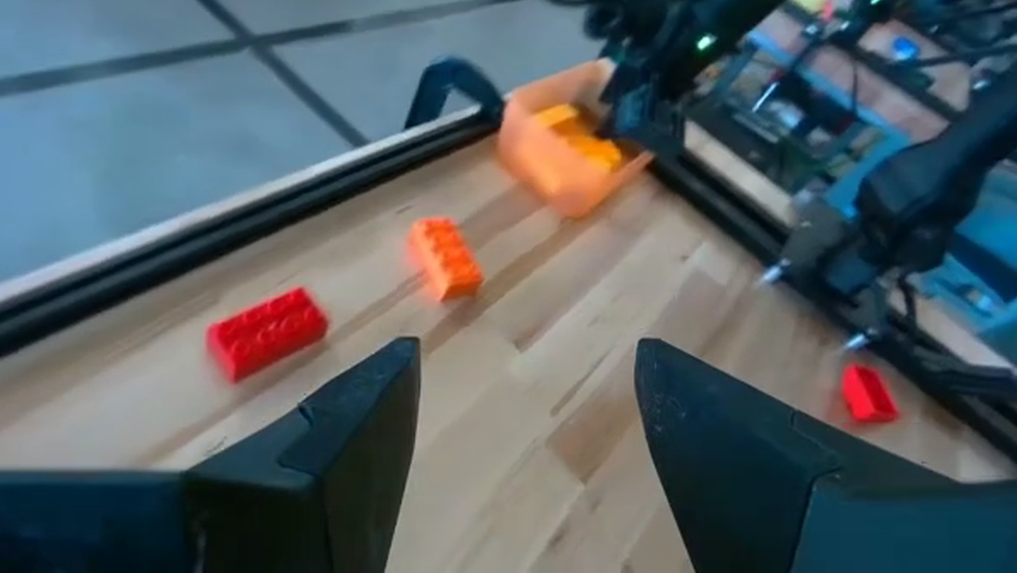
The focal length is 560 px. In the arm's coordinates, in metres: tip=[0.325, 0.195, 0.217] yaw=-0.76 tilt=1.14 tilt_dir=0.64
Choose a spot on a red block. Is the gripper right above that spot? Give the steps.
Red block: pixel (276, 327)
Going straight down, the gripper lands: below the picture
Offset right in the picture ~ -0.071 m
Offset up in the picture ~ 0.140 m
Picture right, in the arm's axes = (cos(yaw), sin(yaw)) = (cos(-0.76), sin(-0.76)) = (0.725, -0.689)
Picture up, in the arm's axes = (-sin(yaw), cos(yaw)) = (0.689, 0.725)
Move = offset right * picture right + offset up * picture up = -0.071 * (0.725, -0.689) + 0.140 * (0.689, 0.725) = (0.045, 0.150) m
Target = tip + move = (0.325, 0.195) + (0.045, 0.150) = (0.370, 0.345) m
Distance to move = sqrt(0.045**2 + 0.150**2) = 0.157 m
Lined up (within 0.02 m)? 0.157 >= 0.02, so no
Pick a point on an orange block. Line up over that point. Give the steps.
Orange block: pixel (436, 240)
Going straight down, the gripper lands: below the picture
Offset right in the picture ~ 0.020 m
Offset up in the picture ~ 0.243 m
Picture right, in the arm's axes = (cos(yaw), sin(yaw)) = (cos(-0.76), sin(-0.76)) = (0.725, -0.689)
Picture up, in the arm's axes = (-sin(yaw), cos(yaw)) = (0.689, 0.725)
Move = offset right * picture right + offset up * picture up = 0.020 * (0.725, -0.689) + 0.243 * (0.689, 0.725) = (0.182, 0.162) m
Target = tip + move = (0.325, 0.195) + (0.182, 0.162) = (0.507, 0.357) m
Distance to move = sqrt(0.182**2 + 0.162**2) = 0.244 m
Already lined up (within 0.02 m)? 0.244 >= 0.02, so no
